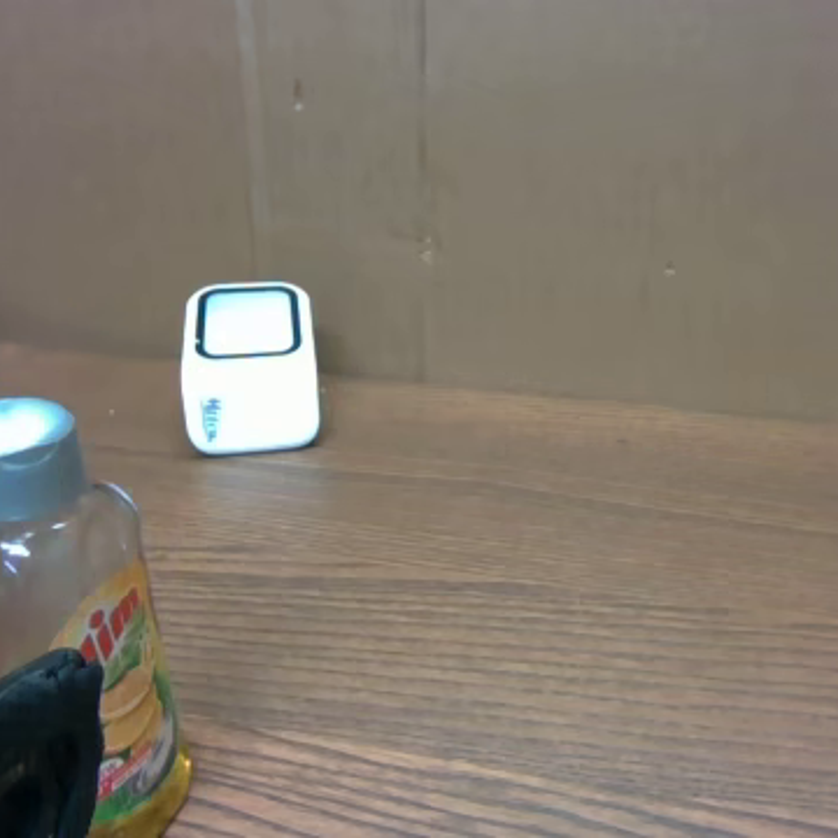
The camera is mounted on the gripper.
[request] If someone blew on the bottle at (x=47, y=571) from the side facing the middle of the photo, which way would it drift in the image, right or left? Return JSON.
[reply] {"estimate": "left"}
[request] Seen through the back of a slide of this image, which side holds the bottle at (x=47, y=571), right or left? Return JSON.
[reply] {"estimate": "right"}
